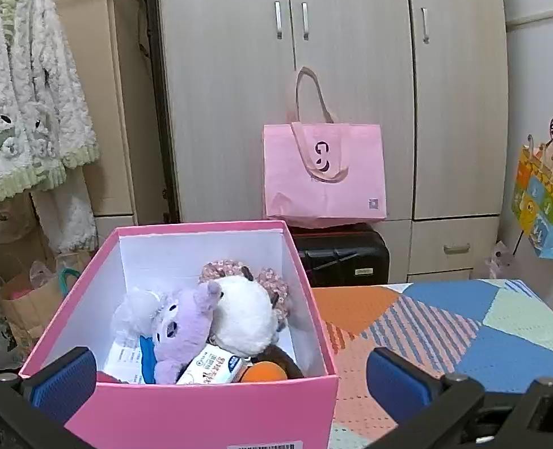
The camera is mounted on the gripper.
Of the purple plush located at 180,331 and the pink box located at 199,424, nearest the camera position is the pink box.
The distance from the camera to the spot at 288,360 is 14.8 in.
Along the camera's viewing axis, the spot at 225,67 is 43.0 in out.
Measured from the camera, the farther of the spot at 367,145 and the spot at 33,178 is the spot at 367,145.
